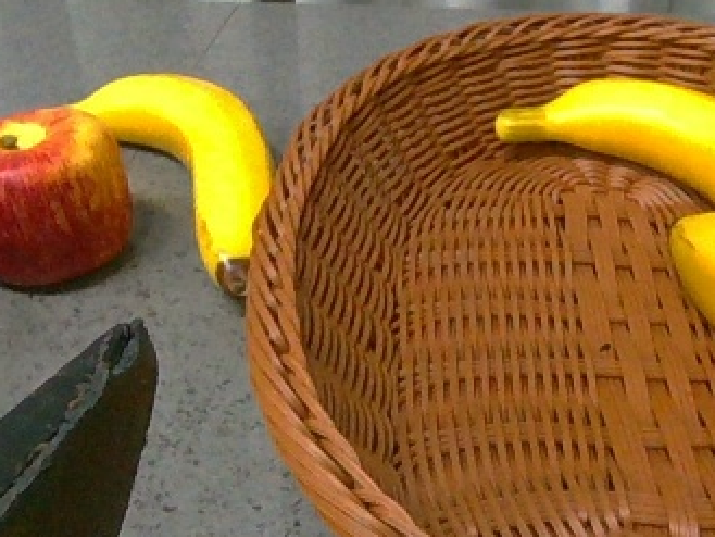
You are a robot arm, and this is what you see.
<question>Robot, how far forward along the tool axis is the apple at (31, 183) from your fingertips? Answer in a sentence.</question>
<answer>The axial distance from the jaws to the apple at (31, 183) is 20 cm.</answer>
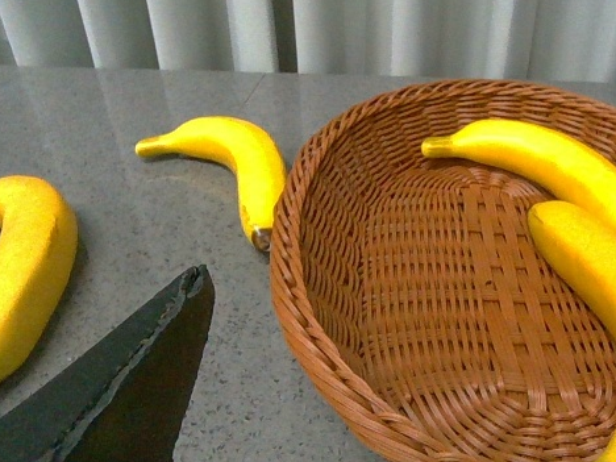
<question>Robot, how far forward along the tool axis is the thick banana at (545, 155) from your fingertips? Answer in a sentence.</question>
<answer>The axial distance from the jaws to the thick banana at (545, 155) is 25 cm.</answer>
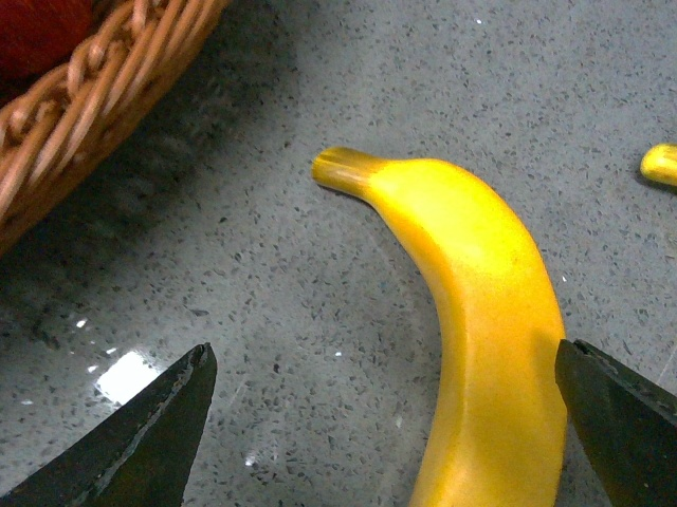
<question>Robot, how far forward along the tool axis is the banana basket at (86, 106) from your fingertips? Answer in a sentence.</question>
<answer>The axial distance from the jaws to the banana basket at (86, 106) is 3 cm.</answer>
